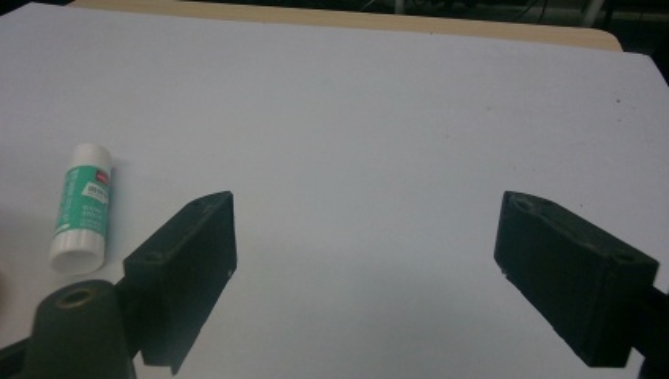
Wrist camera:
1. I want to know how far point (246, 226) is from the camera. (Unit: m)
0.214
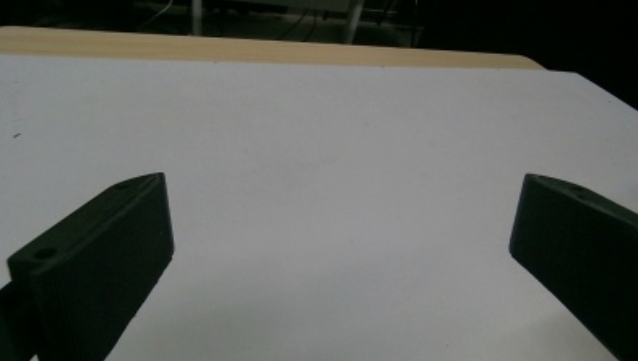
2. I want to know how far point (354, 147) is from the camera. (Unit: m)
0.301
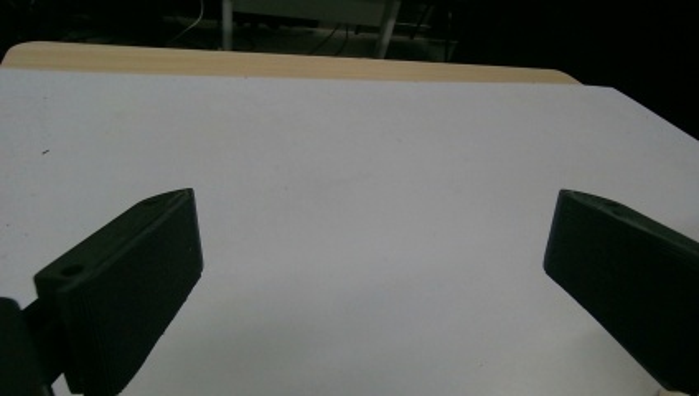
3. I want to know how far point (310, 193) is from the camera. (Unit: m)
0.255
